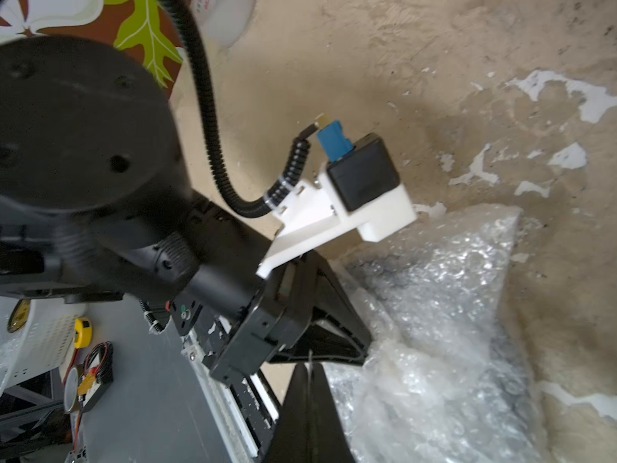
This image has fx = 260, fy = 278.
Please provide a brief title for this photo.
Black robot arm over bubble wrap
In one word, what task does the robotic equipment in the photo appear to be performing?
Grasping
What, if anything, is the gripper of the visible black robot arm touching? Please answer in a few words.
Clear plastic bubble wrap
Which is at less depth: the surface at (166, 42) or the spot at (397, 277)?
the spot at (397, 277)
